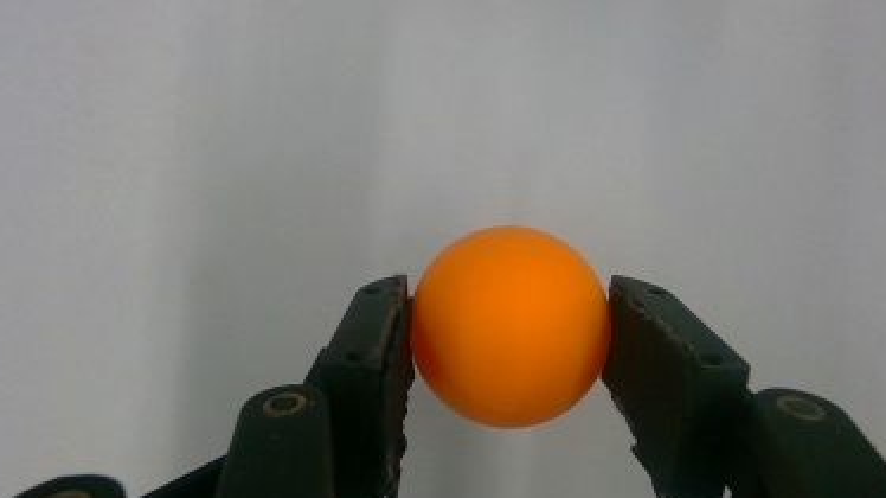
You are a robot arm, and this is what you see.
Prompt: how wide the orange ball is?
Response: 3.3 cm.

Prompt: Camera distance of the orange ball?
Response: 7.9 cm.

